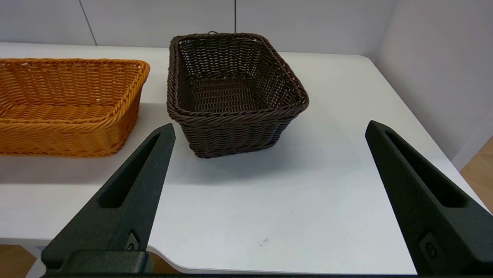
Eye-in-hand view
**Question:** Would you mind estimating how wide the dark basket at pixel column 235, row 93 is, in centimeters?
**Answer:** Best guess: 19.8cm.

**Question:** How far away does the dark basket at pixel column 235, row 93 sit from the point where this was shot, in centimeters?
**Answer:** Looks like 53.2cm.

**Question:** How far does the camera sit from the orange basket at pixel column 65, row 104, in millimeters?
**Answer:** Roughly 475mm from the viewpoint.

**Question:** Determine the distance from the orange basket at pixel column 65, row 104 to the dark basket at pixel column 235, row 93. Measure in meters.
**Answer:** 0.330m or so.

